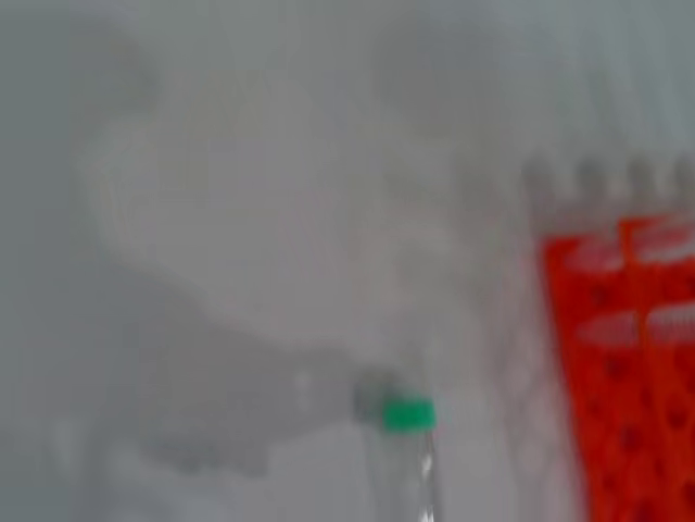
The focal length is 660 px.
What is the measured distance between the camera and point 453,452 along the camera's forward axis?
30.0 cm

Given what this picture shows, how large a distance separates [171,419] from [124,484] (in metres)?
0.027

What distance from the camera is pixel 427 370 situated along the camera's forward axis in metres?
0.301

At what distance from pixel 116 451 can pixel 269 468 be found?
0.190ft

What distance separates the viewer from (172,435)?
0.806 feet

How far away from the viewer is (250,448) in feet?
0.843

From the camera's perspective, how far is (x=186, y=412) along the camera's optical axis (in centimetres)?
24.9

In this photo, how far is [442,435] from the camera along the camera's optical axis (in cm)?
29.9

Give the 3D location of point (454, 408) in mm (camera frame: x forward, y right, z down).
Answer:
(305, 52, 66)

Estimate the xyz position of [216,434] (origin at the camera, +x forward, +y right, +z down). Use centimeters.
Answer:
(25.2, -4.7, 6.5)

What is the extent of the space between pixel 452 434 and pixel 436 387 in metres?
0.022

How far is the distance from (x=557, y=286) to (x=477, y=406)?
0.082 m

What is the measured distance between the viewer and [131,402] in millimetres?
241

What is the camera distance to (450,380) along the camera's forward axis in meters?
0.307

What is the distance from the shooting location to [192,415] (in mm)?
250

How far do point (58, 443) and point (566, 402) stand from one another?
0.783 feet

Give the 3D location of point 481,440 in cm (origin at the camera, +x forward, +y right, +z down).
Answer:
(30.9, 6.6, 8.2)
